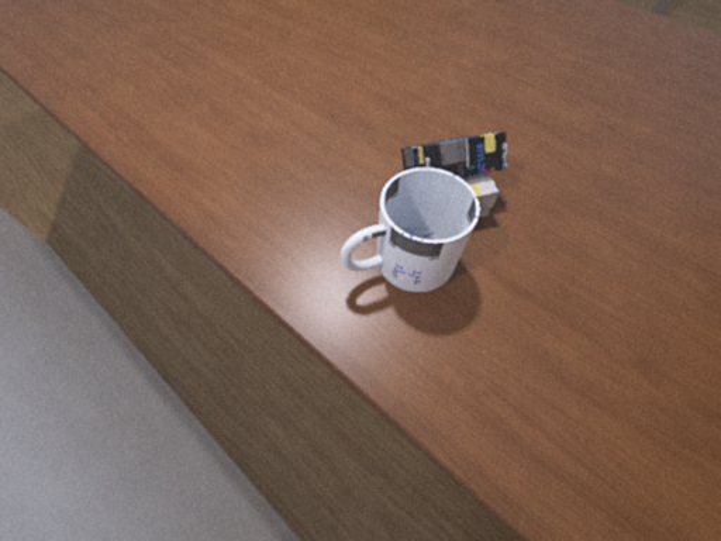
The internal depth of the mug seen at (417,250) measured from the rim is 0.085 meters.
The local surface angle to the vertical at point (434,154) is 41°.
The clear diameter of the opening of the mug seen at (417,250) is 0.081 meters.
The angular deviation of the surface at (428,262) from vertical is 0°.
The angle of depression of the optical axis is 59°.
